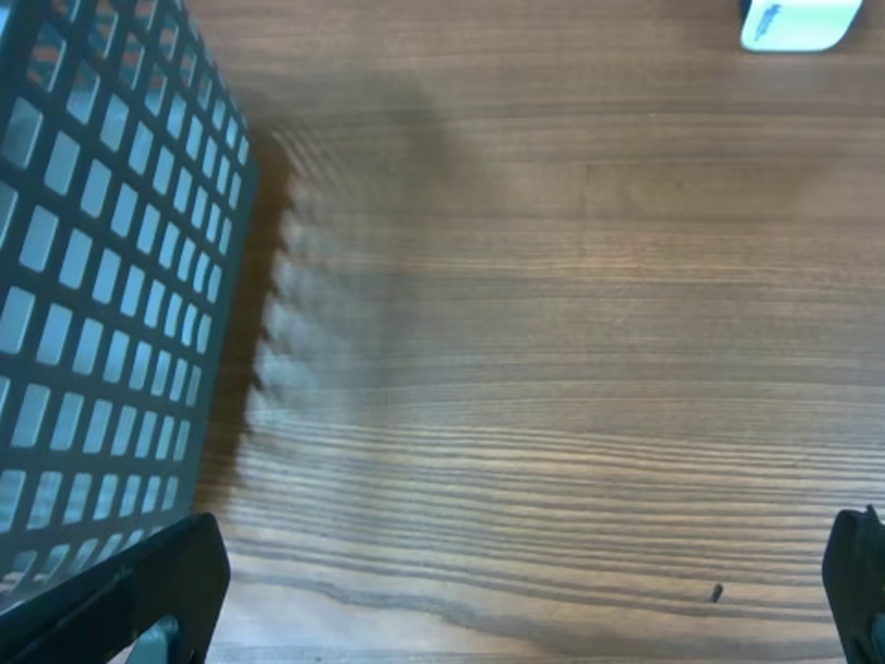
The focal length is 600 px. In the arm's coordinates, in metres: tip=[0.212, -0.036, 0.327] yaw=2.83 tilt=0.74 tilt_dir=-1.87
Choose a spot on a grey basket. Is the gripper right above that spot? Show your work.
Grey basket: pixel (98, 172)
Going straight down, the gripper lands at: (530, 517)
Gap right in the image ≈ -0.206 m
Gap up in the image ≈ 0.157 m
Image right, in the arm's axes = (cos(yaw), sin(yaw)) = (cos(2.83), sin(2.83)) = (-0.952, 0.307)
Image up, in the arm's axes = (-sin(yaw), cos(yaw)) = (-0.307, -0.952)
Move = gap right * image right + gap up * image up = -0.206 * (-0.952, 0.307) + 0.157 * (-0.307, -0.952) = (0.148, -0.213) m
Goal = tip + move = (0.212, -0.036) + (0.148, -0.213) = (0.360, -0.249) m
Distance to move = sqrt(0.148^2 + (-0.213)^2) = 0.259 m
Lined up (within 0.02 m)? 0.259 >= 0.02, so no
